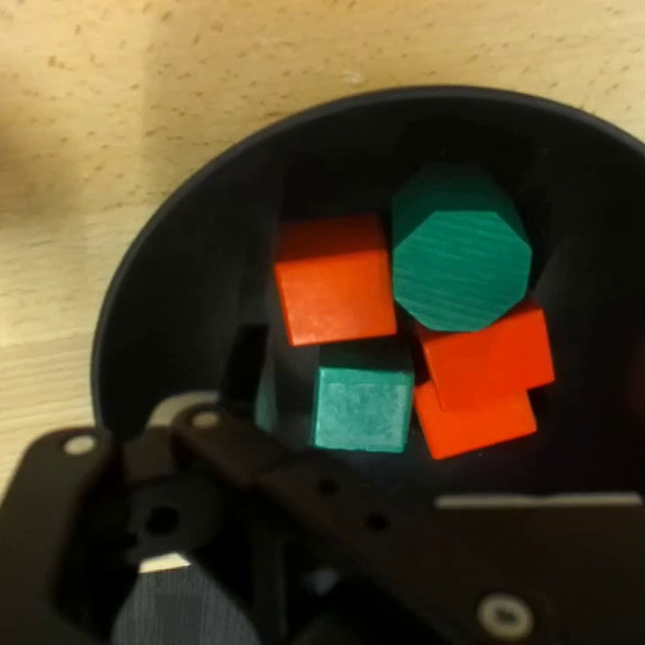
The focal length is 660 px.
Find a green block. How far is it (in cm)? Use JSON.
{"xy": [463, 253], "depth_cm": 17.0}
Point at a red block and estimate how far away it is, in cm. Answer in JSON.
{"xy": [491, 364], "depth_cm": 19.7}
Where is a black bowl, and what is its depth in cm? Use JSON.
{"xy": [634, 262], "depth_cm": 18.6}
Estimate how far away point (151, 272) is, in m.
0.164
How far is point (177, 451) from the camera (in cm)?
10.9
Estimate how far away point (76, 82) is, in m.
0.192
